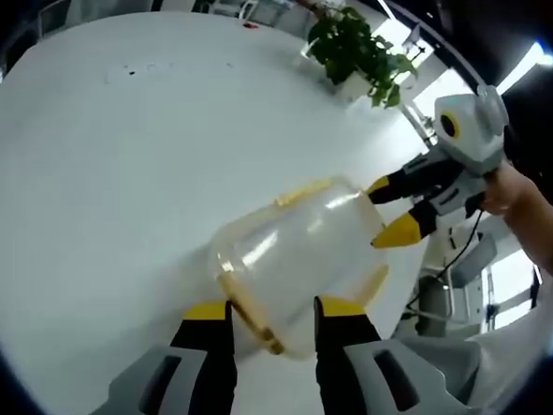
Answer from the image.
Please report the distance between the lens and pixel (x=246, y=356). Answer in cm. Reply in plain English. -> Its depth is about 14.7 centimetres.
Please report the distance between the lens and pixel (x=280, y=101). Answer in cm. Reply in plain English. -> Its depth is about 35.6 centimetres.
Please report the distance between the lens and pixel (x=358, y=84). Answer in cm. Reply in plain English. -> Its depth is about 45.8 centimetres.
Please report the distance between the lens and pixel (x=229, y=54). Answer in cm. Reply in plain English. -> Its depth is about 36.9 centimetres.
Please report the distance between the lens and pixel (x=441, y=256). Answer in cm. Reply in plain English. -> Its depth is about 229.7 centimetres.
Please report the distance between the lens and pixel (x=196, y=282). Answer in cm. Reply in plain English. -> Its depth is about 15.9 centimetres.
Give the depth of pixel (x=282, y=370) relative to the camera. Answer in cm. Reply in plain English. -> Somewhere near 15.3 centimetres.
